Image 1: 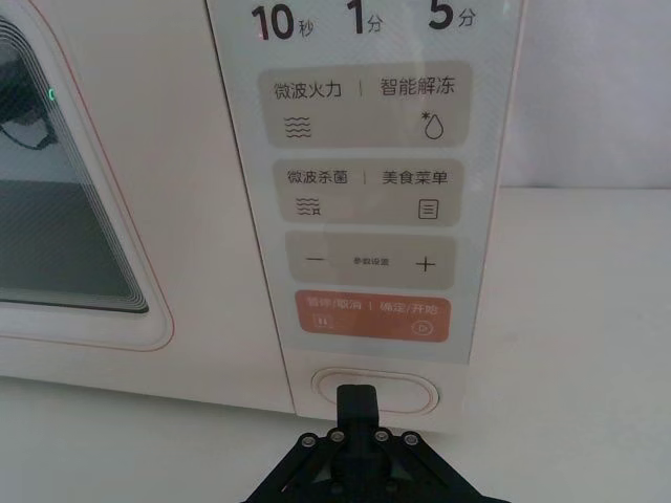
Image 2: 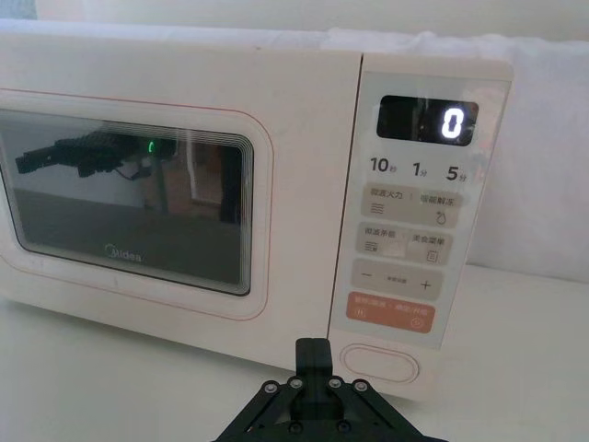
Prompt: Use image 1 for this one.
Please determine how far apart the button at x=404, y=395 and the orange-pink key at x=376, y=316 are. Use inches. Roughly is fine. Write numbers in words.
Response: two inches

